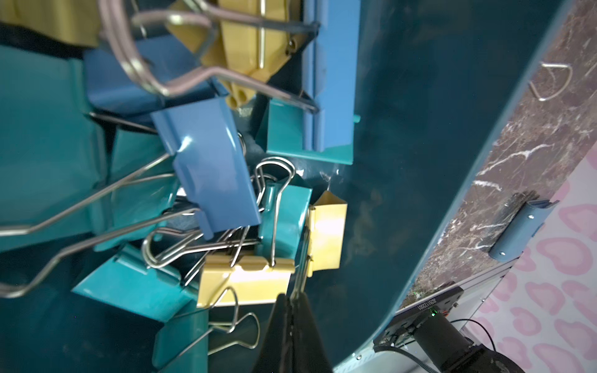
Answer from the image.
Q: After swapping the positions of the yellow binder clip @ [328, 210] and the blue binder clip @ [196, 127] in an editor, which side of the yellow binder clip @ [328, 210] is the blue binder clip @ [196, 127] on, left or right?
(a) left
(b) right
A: b
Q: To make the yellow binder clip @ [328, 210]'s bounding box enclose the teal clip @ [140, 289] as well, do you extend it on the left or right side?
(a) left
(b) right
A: a
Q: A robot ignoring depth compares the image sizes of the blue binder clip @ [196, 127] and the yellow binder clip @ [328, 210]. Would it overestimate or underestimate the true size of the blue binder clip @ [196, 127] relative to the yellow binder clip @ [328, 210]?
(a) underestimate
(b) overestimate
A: b
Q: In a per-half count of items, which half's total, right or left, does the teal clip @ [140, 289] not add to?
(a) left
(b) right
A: b
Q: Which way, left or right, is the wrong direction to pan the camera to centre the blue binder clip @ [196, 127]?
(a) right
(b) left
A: a
